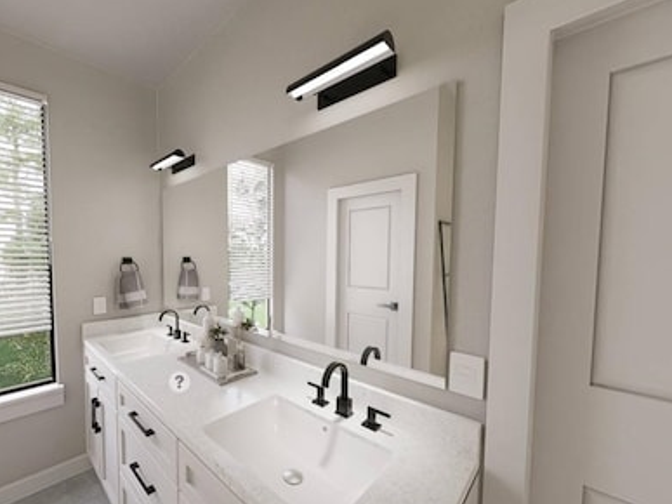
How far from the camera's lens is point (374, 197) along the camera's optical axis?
48.7 inches

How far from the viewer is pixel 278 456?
3.80ft

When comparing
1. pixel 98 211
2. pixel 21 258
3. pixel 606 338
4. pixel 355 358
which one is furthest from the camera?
pixel 98 211

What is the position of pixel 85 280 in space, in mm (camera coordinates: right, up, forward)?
(-1728, -198, 1923)

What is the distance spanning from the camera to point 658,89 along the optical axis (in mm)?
900

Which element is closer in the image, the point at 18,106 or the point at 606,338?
the point at 606,338

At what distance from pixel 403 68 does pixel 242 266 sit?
1.14 m

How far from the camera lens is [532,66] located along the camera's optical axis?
96cm

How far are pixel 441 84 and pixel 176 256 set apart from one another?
191cm

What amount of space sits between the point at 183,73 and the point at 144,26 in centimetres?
37

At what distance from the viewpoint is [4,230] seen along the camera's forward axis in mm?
1584

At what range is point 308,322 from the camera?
142 cm

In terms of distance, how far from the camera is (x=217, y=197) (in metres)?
1.86

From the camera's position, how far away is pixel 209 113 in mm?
1900

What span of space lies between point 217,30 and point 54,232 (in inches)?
62.3

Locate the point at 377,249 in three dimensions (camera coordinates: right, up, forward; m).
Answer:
(0.12, 0.00, 1.23)

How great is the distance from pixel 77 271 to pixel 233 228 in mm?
1184

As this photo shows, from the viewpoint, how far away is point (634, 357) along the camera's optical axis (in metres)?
0.92

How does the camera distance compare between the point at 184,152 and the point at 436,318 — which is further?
the point at 184,152

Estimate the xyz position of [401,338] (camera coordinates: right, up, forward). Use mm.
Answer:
(198, -301, 1173)

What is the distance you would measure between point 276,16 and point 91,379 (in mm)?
2294

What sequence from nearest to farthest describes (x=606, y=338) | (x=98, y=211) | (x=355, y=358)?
(x=606, y=338), (x=355, y=358), (x=98, y=211)

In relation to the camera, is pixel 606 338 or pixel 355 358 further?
pixel 355 358
